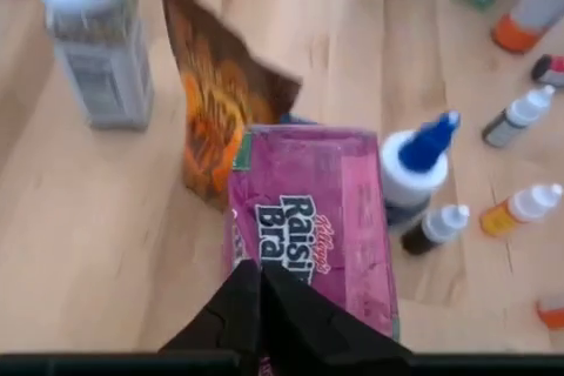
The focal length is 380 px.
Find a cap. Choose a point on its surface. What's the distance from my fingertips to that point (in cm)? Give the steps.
Where the fingertips would meet: pixel (261, 281), depth: about 11.0 cm
Cap: pixel (428, 145), depth: about 13.9 cm
Ahead = object depth - fingertip depth = 13.9 - 11.0 = 2.9 cm
Right of the fingertips: about 6.4 cm
Down from the fingertips: about -4.5 cm
Total distance = sqrt(ahead^2 + right^2 + down^2) = sqrt(2.9^2 + 6.4^2 + (-4.5)^2) = 8.3 cm
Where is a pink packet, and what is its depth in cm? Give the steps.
Pixel: (306, 194)
Edge pixels: (227, 226), (385, 233)
Size in the image = sqrt((385 - 227)^2 + (233 - 226)^2) = 158 px
Actual size: about 4.7 cm
Distance from the camera = focal length * actual size / size in the image = 380 * 4.7 / 158 = 11.3 cm
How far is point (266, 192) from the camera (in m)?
0.12
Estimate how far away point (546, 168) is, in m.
0.27
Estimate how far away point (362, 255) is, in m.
0.11
